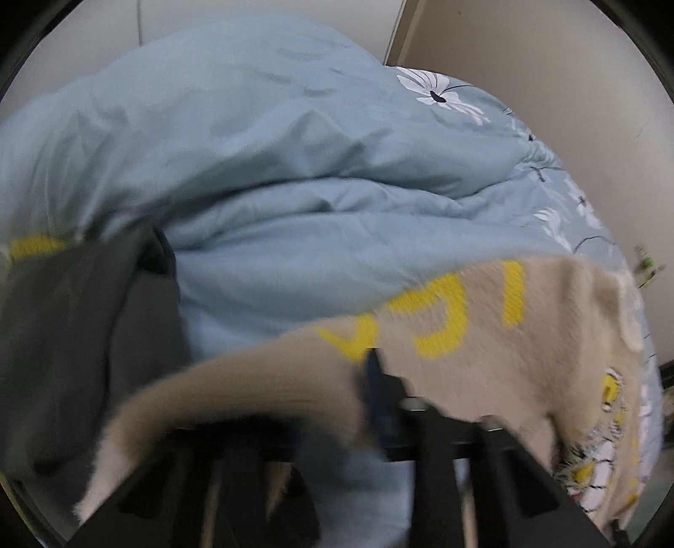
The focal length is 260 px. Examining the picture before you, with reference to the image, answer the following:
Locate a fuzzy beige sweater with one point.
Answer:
(497, 350)

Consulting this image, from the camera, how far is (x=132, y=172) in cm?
12.8

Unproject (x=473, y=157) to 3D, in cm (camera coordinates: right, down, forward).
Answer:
(19.4, -18.4, 29.7)

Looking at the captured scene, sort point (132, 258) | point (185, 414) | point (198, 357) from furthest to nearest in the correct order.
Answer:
point (198, 357) → point (132, 258) → point (185, 414)

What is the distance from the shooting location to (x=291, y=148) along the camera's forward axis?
18.5cm

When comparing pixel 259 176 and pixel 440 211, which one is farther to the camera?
pixel 440 211

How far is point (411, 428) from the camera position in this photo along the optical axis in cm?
7.2

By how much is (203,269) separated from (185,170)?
0.253ft

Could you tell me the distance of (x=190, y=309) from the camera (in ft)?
0.577

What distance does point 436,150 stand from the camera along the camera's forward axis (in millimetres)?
257

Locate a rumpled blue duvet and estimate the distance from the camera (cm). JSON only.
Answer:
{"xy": [274, 169], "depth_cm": 18.9}

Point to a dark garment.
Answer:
(84, 337)

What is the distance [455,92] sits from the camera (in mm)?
449

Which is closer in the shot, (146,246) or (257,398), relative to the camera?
(257,398)

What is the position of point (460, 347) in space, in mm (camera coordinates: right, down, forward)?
(77, 38, 144)

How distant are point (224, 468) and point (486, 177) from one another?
420 millimetres

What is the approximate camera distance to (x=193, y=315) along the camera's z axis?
0.574ft

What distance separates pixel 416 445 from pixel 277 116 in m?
0.232

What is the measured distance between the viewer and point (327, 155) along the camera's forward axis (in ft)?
0.671

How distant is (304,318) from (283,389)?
0.369ft
